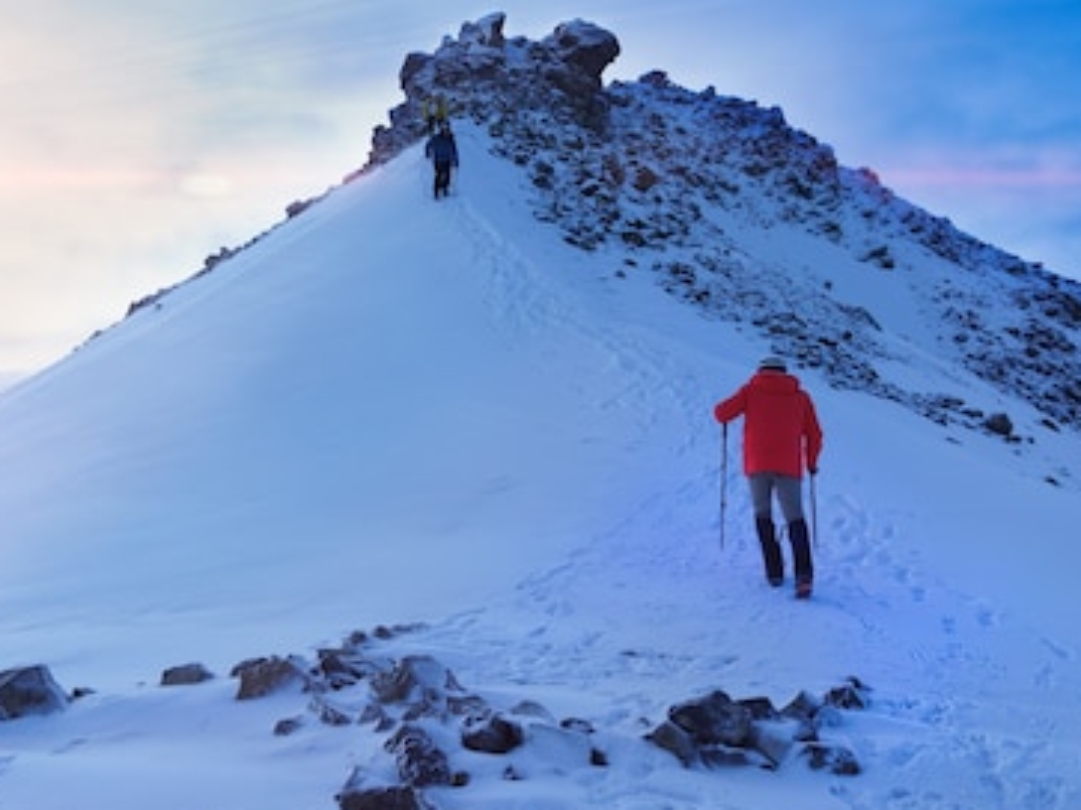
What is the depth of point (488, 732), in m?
6.73
